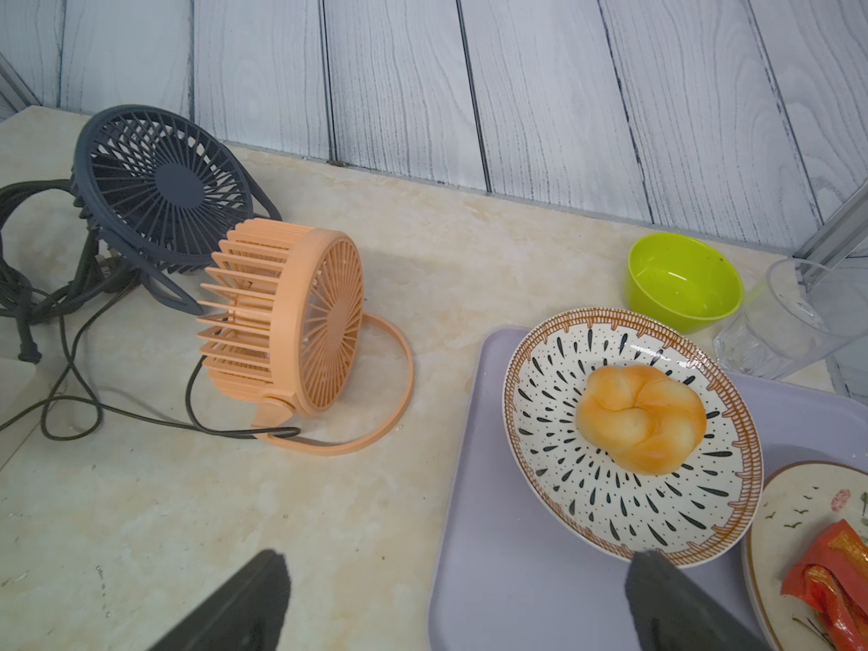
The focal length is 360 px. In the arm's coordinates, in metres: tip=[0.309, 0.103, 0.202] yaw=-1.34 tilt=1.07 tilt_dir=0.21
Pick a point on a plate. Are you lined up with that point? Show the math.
Plate: at (683, 514)
Spot straight below the gripper: (449, 596)
Gap right in the picture ≈ 0.172 m
Gap up in the picture ≈ 0.050 m
Picture right, in the arm's axes = (cos(yaw), sin(yaw)) = (cos(-1.34), sin(-1.34)) = (0.229, -0.973)
Picture up, in the arm's axes = (-sin(yaw), cos(yaw)) = (0.973, 0.229)
Move = gap right × picture right + gap up × picture up = 0.172 × (0.229, -0.973) + 0.050 × (0.973, 0.229) = (0.088, -0.156) m
New position = tip + move = (0.309, 0.103) + (0.088, -0.156) = (0.397, -0.053) m
Length of the move = √(0.088² + (-0.156)²) = 0.179 m
Lined up (within 0.02 m)? 0.179 ≥ 0.02, so no
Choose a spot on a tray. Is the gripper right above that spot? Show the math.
Tray: at (499, 604)
Spot straight below the gripper: (449, 596)
Gap right in the picture ≈ 0.034 m
Gap up in the picture ≈ -0.004 m
Picture right, in the arm's axes = (cos(yaw), sin(yaw)) = (cos(-1.34), sin(-1.34)) = (0.229, -0.973)
Picture up, in the arm's axes = (-sin(yaw), cos(yaw)) = (0.973, 0.229)
Move = gap right × picture right + gap up × picture up = 0.034 × (0.229, -0.973) + (-0.004) × (0.973, 0.229) = (0.004, -0.034) m
New position = tip + move = (0.309, 0.103) + (0.004, -0.034) = (0.313, 0.069) m
Length of the move = √(0.004² + (-0.034)²) = 0.034 m
Lined up (within 0.02 m)? 0.034 ≥ 0.02, so no
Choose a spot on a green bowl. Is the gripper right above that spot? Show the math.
Green bowl: at (683, 288)
Spot straight below the gripper: (449, 596)
Gap right in the picture ≈ 0.252 m
Gap up in the picture ≈ 0.271 m
Picture right, in the arm's axes = (cos(yaw), sin(yaw)) = (cos(-1.34), sin(-1.34)) = (0.229, -0.973)
Picture up, in the arm's axes = (-sin(yaw), cos(yaw)) = (0.973, 0.229)
Move = gap right × picture right + gap up × picture up = 0.252 × (0.229, -0.973) + 0.271 × (0.973, 0.229) = (0.321, -0.183) m
New position = tip + move = (0.309, 0.103) + (0.321, -0.183) = (0.630, -0.080) m
Length of the move = √(0.321² + (-0.183)²) = 0.369 m
Lined up (within 0.02 m)? 0.369 ≥ 0.02, so no
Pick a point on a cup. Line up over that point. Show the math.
Cup: at (810, 329)
Spot straight below the gripper: (449, 596)
Gap right in the picture ≈ 0.275 m
Gap up in the picture ≈ 0.164 m
Picture right, in the arm's axes = (cos(yaw), sin(yaw)) = (cos(-1.34), sin(-1.34)) = (0.229, -0.973)
Picture up, in the arm's axes = (-sin(yaw), cos(yaw)) = (0.973, 0.229)
Move = gap right × picture right + gap up × picture up = 0.275 × (0.229, -0.973) + 0.164 × (0.973, 0.229) = (0.223, -0.230) m
New position = tip + move = (0.309, 0.103) + (0.223, -0.230) = (0.532, -0.127) m
Length of the move = √(0.223² + (-0.230)²) = 0.320 m
Lined up already (within 0.02 m)? 0.320 ≥ 0.02, so no
